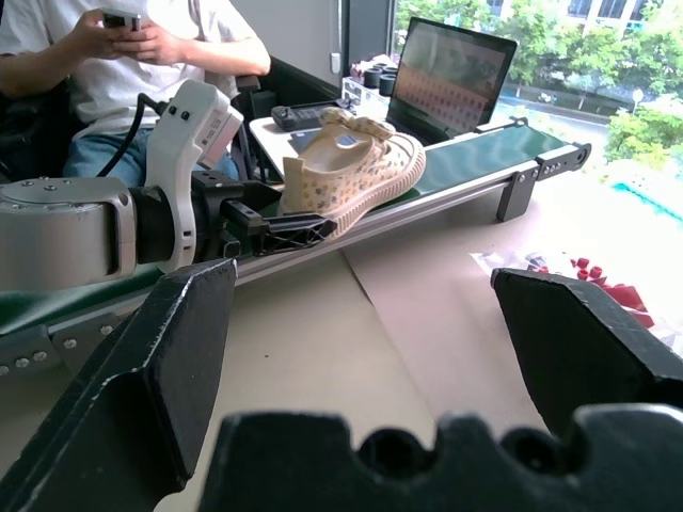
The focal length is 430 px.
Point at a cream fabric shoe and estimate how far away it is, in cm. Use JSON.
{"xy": [337, 181], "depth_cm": 31.9}
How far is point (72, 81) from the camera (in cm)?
92.2
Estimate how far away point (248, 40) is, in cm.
99.7
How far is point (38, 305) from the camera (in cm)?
28.0
